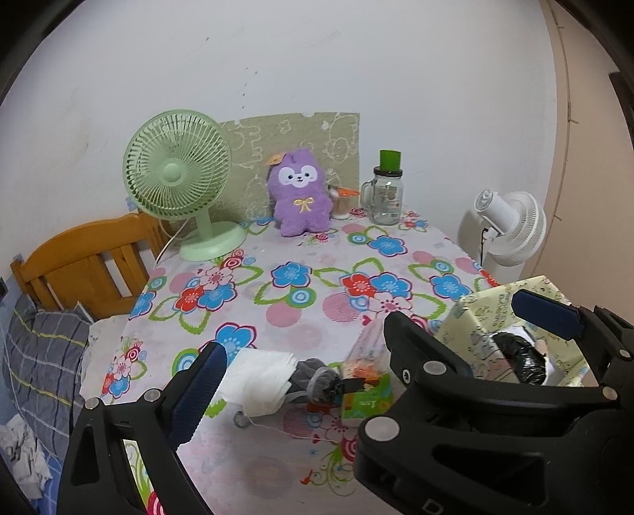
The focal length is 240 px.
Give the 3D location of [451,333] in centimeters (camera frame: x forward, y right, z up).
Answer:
(23.2, 14.3, -6.1)

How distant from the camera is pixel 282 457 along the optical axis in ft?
0.625

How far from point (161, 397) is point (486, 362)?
9.27 inches

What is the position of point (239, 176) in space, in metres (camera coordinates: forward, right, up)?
(0.579, -0.209, 0.263)

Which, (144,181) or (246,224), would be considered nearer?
(144,181)

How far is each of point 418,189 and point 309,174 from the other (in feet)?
1.253

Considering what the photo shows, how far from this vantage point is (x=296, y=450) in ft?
0.645

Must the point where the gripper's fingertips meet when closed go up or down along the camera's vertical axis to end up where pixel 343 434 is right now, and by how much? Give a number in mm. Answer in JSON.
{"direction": "down", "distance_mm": 125}

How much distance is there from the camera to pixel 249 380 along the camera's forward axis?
0.224 meters

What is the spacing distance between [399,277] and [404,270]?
0.026m

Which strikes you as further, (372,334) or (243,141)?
(243,141)

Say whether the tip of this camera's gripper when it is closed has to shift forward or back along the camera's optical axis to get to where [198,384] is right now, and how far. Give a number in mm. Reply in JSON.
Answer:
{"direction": "back", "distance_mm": 49}

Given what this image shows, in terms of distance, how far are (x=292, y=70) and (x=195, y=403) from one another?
0.669m

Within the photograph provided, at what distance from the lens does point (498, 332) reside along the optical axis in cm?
27.0

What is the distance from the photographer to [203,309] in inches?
14.47

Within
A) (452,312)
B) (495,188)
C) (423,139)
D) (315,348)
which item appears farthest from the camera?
(495,188)

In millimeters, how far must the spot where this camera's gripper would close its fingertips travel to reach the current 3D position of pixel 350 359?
143

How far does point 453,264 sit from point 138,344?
1.946 ft

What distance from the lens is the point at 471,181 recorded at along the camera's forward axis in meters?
0.718

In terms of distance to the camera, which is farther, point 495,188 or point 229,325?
point 495,188

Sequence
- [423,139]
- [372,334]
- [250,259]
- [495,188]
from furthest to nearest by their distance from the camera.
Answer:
1. [495,188]
2. [423,139]
3. [250,259]
4. [372,334]

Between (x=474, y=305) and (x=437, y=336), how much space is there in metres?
0.059

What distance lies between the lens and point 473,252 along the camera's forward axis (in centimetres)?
91.5

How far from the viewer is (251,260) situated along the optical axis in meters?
0.477

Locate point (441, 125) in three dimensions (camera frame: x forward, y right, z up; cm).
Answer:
(58.6, 38.2, 47.5)

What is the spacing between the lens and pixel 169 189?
0.348 meters

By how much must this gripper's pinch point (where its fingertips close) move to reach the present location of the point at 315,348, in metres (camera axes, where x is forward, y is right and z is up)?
(0.172, -0.005, -0.057)
